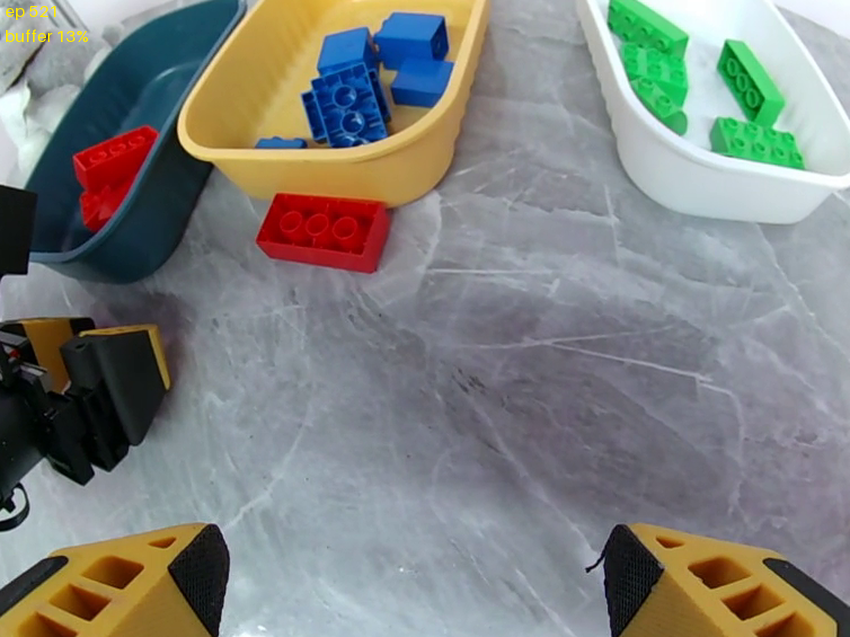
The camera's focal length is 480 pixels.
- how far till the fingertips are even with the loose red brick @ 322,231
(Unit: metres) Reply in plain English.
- Roughly 0.172m ahead of the tips.
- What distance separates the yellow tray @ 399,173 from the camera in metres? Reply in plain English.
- 0.216m, roughly.
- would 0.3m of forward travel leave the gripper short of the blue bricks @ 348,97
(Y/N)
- N.
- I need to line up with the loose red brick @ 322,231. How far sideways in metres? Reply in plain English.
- 0.047m to the left to line up with the loose red brick @ 322,231.
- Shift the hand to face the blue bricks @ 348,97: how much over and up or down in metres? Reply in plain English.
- You'd go 0.037m to the left and 0.083m up.
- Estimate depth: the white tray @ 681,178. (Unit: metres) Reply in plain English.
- I'd say 0.192m.
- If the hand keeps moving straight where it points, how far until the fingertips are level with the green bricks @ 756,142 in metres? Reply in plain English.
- It's 0.174m.
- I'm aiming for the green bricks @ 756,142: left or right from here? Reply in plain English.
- Right, I think.
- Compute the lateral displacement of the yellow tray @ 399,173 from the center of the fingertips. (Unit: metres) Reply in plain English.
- About 0.008m to the left.
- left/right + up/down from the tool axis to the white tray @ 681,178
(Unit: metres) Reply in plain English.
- Needs 0.127m to the right and 0.057m up to point at the white tray @ 681,178.
